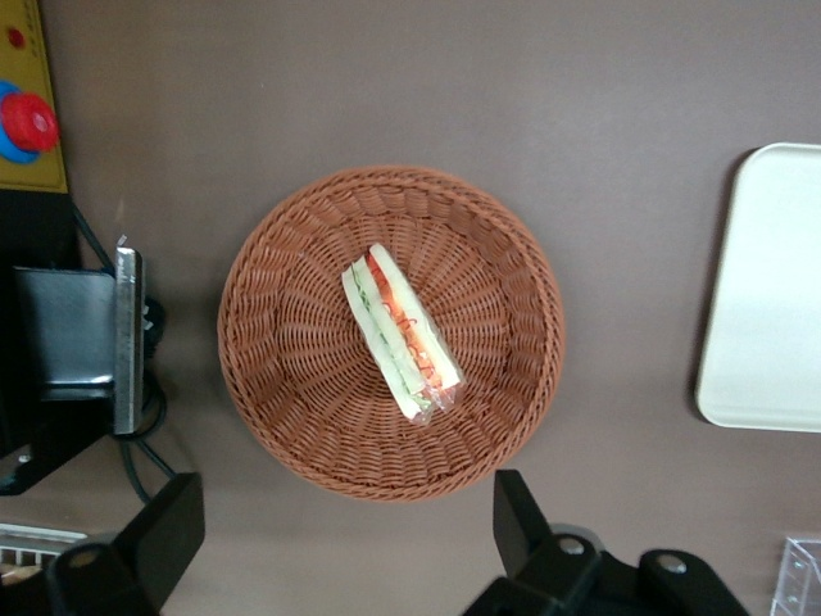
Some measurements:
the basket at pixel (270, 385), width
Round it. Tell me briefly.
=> The real-world width of the basket at pixel (270, 385) is close to 29 centimeters.
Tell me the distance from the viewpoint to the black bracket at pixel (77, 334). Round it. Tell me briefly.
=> The z-distance from the camera to the black bracket at pixel (77, 334) is 41 centimeters.
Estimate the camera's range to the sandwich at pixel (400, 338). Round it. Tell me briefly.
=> The distance between the lens and the sandwich at pixel (400, 338) is 37 centimeters.
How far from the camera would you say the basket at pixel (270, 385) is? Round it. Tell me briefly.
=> The estimated depth of the basket at pixel (270, 385) from the camera is 46 centimeters.
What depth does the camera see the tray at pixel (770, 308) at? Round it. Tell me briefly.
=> The camera sees the tray at pixel (770, 308) at a depth of 47 centimeters.
